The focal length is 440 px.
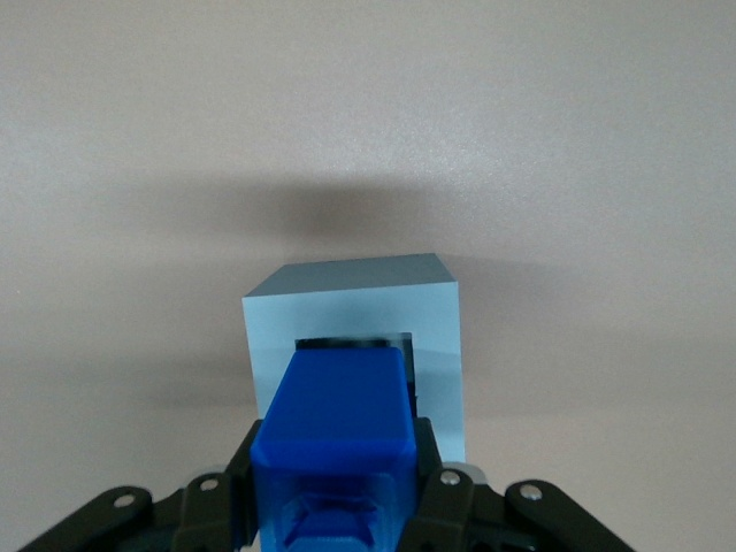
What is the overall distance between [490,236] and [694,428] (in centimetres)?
17.6

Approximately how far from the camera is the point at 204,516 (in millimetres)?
94

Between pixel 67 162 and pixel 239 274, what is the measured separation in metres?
0.12

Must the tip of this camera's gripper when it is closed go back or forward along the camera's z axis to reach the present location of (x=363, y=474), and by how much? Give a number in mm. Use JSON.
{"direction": "back", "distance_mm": 35}

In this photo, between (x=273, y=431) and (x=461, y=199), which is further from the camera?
(x=461, y=199)

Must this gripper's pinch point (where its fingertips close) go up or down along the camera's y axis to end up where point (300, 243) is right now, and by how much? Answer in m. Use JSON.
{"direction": "up", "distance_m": 0.073}

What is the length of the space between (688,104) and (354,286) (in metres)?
0.21

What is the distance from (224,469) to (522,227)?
0.20 meters

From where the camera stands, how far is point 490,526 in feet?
0.31

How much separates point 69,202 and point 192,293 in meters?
0.09

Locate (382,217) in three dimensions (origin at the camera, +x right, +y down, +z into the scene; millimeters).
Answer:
(5, -33, 253)

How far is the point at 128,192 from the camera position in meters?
0.25

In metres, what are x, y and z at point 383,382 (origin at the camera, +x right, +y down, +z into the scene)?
(0.004, 0.037, 0.156)

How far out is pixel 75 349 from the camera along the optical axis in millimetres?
273

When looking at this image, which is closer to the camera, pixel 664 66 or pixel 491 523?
pixel 491 523

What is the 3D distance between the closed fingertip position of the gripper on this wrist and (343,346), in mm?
41

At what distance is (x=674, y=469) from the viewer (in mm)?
276

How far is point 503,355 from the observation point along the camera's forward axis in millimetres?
265

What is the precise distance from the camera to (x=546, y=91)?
238 millimetres

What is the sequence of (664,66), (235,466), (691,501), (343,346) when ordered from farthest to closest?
(691,501) → (664,66) → (343,346) → (235,466)

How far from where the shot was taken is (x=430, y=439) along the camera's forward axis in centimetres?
12.9

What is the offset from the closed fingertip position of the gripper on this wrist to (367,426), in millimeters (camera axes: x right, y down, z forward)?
(8, -10, -26)

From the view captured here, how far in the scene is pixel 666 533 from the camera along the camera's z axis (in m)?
0.28

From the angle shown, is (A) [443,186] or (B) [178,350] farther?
(B) [178,350]

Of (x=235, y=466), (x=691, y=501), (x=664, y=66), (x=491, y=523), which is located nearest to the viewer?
(x=491, y=523)

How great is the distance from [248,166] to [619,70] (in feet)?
0.68

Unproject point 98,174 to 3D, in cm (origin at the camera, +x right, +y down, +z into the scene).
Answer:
(-15.8, -5.9, 25.3)
